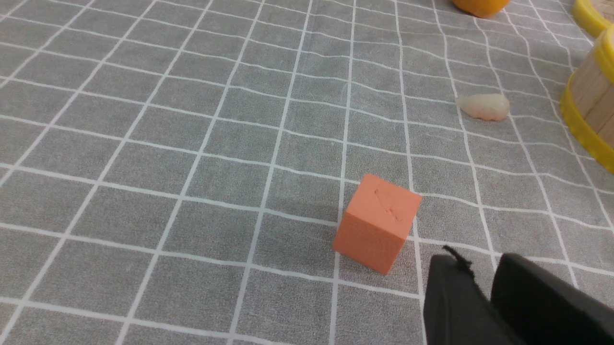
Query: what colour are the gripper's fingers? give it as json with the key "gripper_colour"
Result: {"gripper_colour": "black"}
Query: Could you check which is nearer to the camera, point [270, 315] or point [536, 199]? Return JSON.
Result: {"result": "point [270, 315]"}
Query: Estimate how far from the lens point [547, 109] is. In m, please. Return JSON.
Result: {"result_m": 0.407}
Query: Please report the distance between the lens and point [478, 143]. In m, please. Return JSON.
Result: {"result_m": 0.349}
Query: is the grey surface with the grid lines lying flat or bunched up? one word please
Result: flat
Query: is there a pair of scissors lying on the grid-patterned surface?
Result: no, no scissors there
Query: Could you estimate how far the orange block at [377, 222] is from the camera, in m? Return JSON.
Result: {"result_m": 0.223}
